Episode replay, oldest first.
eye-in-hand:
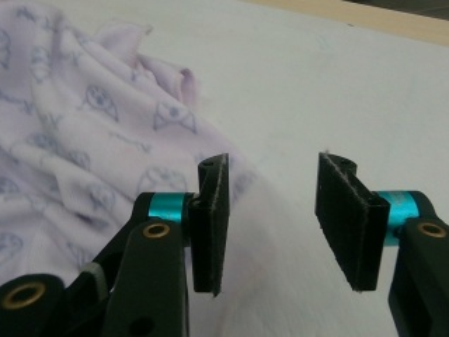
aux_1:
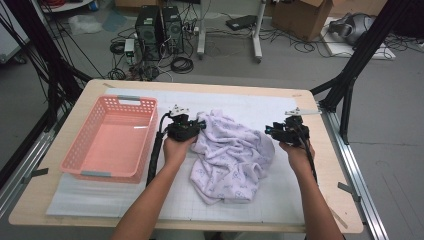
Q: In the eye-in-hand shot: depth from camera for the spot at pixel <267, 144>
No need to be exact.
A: 22 centimetres
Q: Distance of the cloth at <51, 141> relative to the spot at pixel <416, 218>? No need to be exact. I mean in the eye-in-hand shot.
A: 20 centimetres
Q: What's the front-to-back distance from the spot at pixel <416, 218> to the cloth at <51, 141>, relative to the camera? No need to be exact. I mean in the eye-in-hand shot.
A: 13 centimetres
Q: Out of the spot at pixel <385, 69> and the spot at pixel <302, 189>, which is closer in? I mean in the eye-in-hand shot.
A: The spot at pixel <302, 189>
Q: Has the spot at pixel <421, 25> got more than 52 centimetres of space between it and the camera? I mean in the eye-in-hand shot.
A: No
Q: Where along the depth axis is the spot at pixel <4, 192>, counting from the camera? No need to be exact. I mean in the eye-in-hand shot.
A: 20 centimetres
